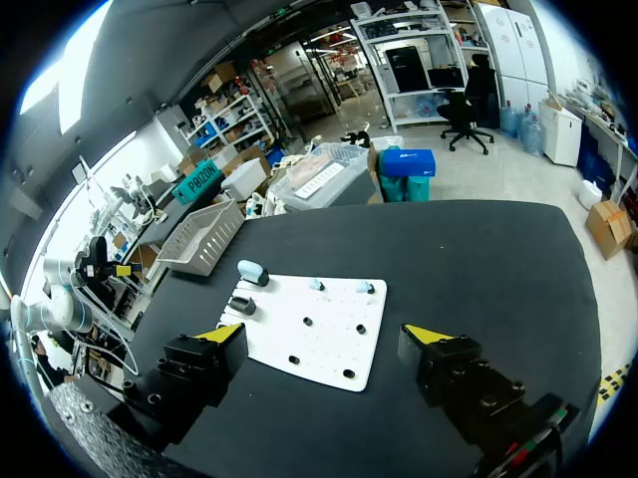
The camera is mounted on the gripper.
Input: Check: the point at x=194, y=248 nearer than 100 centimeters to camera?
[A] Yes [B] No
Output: [A]
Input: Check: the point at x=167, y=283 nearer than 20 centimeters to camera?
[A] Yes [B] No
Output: [B]
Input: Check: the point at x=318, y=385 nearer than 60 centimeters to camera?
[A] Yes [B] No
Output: [A]
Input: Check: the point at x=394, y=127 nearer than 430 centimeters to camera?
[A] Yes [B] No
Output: [A]
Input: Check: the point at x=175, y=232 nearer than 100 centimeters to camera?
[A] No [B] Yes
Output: [B]
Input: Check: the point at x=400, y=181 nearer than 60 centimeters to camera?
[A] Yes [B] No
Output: [B]
